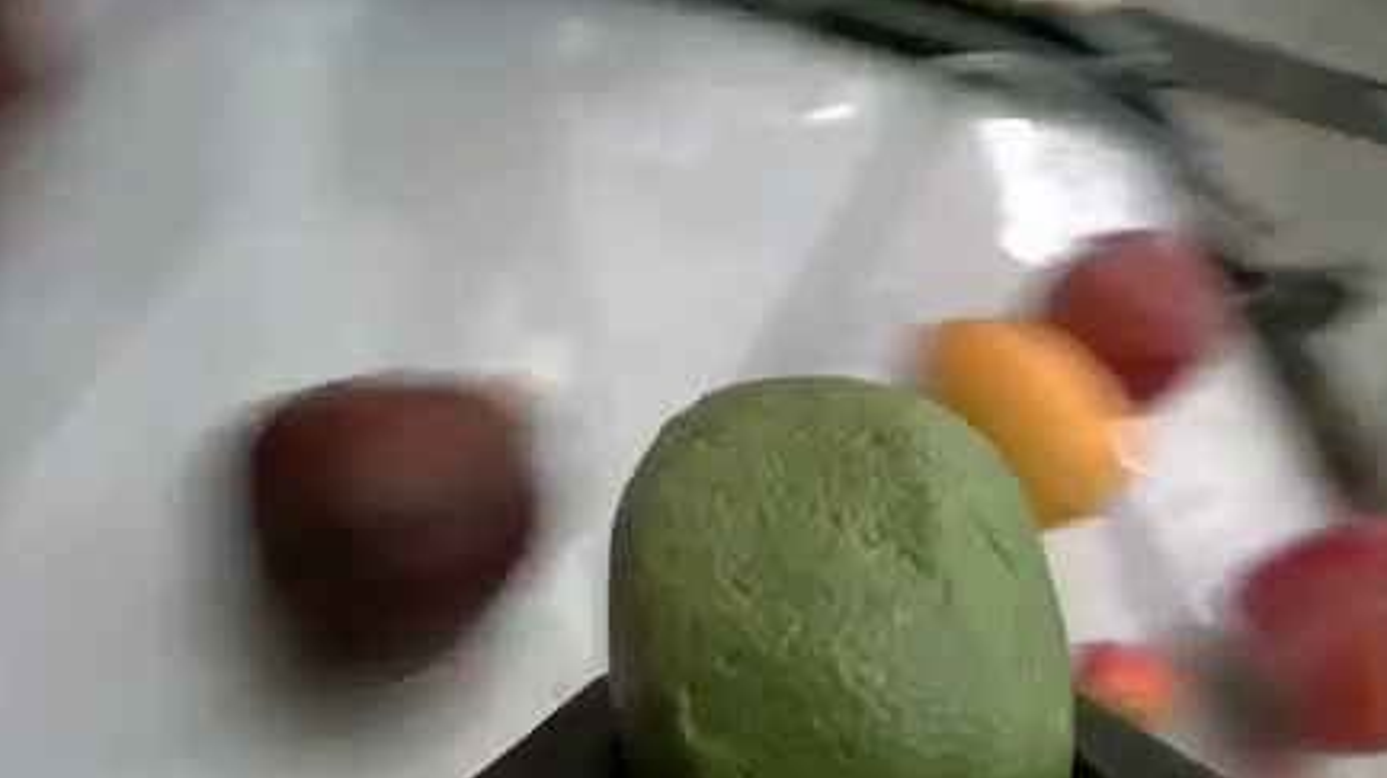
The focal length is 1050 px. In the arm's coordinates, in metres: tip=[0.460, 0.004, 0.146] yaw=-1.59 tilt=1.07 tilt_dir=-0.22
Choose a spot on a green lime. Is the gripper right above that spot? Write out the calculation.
Green lime: pixel (844, 677)
Where the gripper would land: (824, 723)
Gap right in the picture ≈ -0.013 m
Gap up in the picture ≈ -0.013 m (measured in the arm's xy plane; from this camera angle, the point appears above the landing spot)
Picture right, in the arm's axes = (cos(yaw), sin(yaw)) = (cos(-1.59), sin(-1.59)) = (-0.019, -1.000)
Picture up, in the arm's axes = (-sin(yaw), cos(yaw)) = (1.000, -0.019)
Move = gap right · picture right + gap up · picture up = -0.013 · (-0.019, -1.000) + (-0.013) · (1.000, -0.019) = (-0.013, 0.013) m
Target = tip + move = (0.460, 0.004) + (-0.013, 0.013) = (0.447, 0.017) m
Length of the move = √((-0.013)² + 0.013²) = 0.018 m
Lined up (within 0.02 m)? 0.018 < 0.02, so yes
